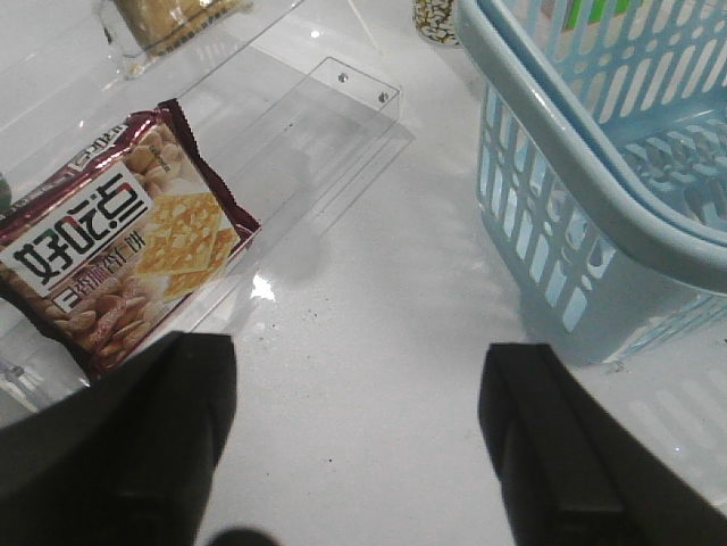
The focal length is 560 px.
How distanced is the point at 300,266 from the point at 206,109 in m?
0.195

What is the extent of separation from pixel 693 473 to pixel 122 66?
0.436 meters

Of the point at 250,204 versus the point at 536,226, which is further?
the point at 250,204

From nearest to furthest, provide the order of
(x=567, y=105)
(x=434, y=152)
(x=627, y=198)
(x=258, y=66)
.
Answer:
(x=627, y=198), (x=567, y=105), (x=434, y=152), (x=258, y=66)

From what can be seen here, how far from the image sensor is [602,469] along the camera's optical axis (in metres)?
0.076

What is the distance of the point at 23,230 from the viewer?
290mm

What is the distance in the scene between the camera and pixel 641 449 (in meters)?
0.080

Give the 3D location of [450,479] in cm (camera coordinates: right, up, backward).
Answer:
(5.2, -13.9, -33.6)

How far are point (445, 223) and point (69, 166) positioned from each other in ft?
0.853

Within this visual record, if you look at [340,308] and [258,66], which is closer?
[340,308]

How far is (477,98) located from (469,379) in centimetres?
26.4

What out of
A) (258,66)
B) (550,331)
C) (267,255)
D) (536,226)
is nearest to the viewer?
(536,226)

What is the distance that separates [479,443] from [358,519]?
0.282ft

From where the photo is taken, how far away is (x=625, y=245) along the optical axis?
215mm

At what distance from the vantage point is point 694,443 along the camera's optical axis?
34.2 centimetres

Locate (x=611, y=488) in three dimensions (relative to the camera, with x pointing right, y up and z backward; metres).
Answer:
(0.032, -0.031, -0.073)

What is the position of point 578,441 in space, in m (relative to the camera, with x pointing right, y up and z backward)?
(0.031, -0.028, -0.082)

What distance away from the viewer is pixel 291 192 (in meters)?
0.457

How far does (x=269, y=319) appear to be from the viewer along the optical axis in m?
0.396

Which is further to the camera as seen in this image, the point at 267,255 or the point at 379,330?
the point at 267,255

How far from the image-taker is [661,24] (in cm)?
38.4

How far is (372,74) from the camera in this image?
52.8 cm

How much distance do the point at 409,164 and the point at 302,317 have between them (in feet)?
0.534
